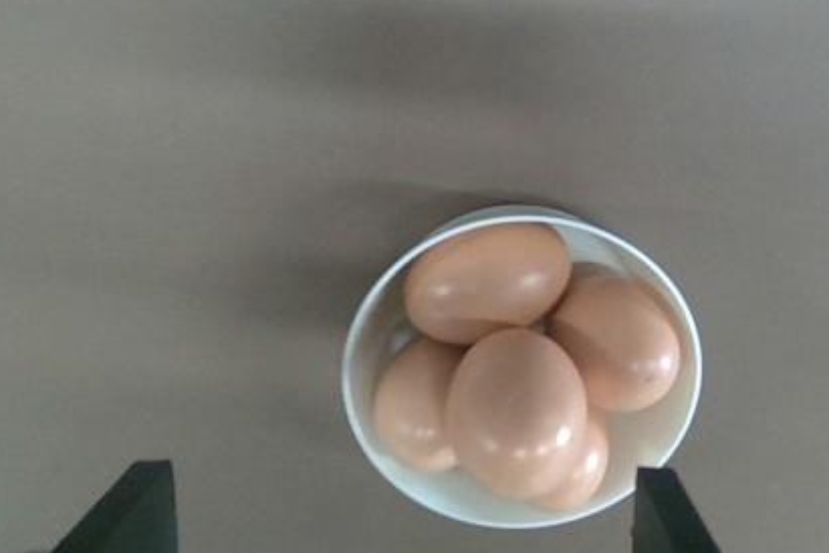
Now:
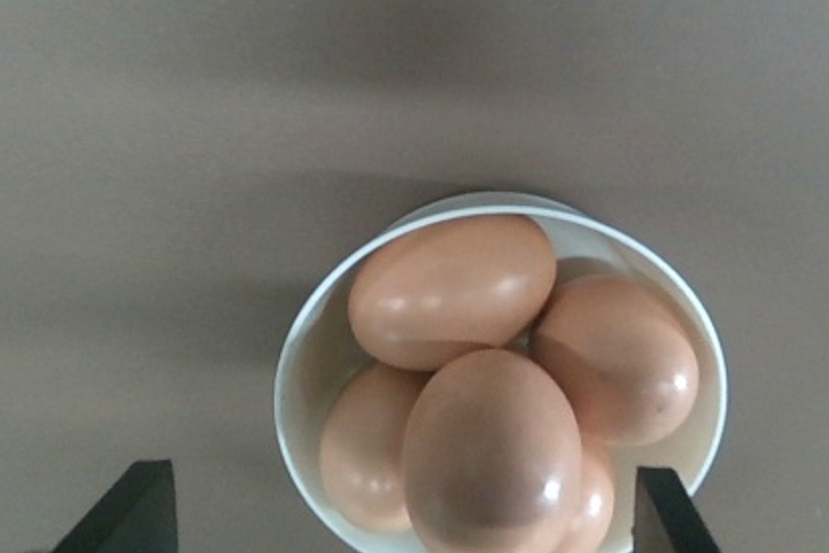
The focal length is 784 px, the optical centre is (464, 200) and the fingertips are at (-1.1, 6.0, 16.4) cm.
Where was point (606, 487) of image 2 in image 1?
[602, 446]
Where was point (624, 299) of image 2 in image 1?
[624, 295]
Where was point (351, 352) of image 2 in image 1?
[403, 328]
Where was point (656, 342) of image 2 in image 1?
[648, 328]
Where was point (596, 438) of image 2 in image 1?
[596, 404]
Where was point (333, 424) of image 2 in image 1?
[387, 385]
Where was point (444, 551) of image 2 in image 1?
[473, 492]
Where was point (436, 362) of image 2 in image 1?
[473, 337]
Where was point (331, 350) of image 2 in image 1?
[388, 326]
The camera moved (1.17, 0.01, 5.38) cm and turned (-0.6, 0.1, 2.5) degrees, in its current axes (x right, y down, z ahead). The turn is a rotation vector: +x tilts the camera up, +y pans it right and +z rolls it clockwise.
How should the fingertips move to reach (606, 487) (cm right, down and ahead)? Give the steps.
In image 1: (602, 446)
Lens distortion: small
Corrected for the turn = (602, 446) rotated by (0.6, -0.1, -2.5) degrees = (611, 431)
Shift in y = 431 - 487 = -56 px
Pixels from centre = 431 - 200 = 231 px
Depth = (focal length * move down - pixels from centre * move ahead) / shift = (784 * 0.01 - 231 * 5.38) / (-56) = (7.84 - 1242.78) / (-56) = -1234.94 / (-56) = 22.1 cm
Right of the camera = (x - centre x) * depth / focal length = (606 - 464) * 22.1 / 784 = 4.0 cm
Down from the camera = (y - centre y) * depth / focal length = (487 - 200) * 22.1 / 784 = 8.1 cm
From the fingertips = (right, down, depth) - fingertips = (4.0, 8.1, 22.1) - (-1.1, 6.0, 16.4) = (5.1, 2.1, 5.7) cm
Between the fingers? no
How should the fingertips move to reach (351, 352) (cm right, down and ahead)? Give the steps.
In image 1: (403, 328)
Lens distortion: small
Corrected for the turn = (403, 328) rotated by (0.6, -0.1, -2.5) degrees = (407, 322)
Shift in x = 407 - 351 = 56 px
Pixels from centre = 407 - 464 = -57 px
Depth = (focal length * move right - pixels from centre * move ahead) / shift = (784 * 1.17 - (-57) * 5.38) / 56 = (917.28 - (-306.66)) / 56 = 1223.94 / 56 = 21.9 cm
Right of the camera = (x - centre x) * depth / focal length = (351 - 464) * 21.9 / 784 = -3.2 cm
Down from the camera = (y - centre y) * depth / focal length = (352 - 200) * 21.9 / 784 = 4.2 cm
From the fingertips = (right, down, depth) - fingertips = (-3.2, 4.2, 21.9) - (-1.1, 6.0, 16.4) = (-2.1, -1.8, 5.5) cm
Between the fingers? no
